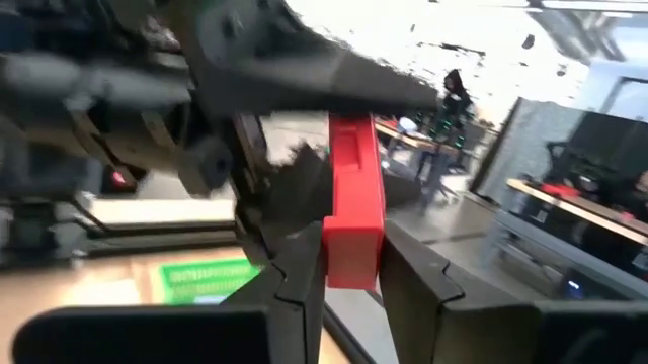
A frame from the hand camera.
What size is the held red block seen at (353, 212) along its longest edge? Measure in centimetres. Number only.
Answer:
5.7
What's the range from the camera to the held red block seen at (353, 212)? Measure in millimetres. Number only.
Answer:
88
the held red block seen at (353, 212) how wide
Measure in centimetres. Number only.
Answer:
1.4
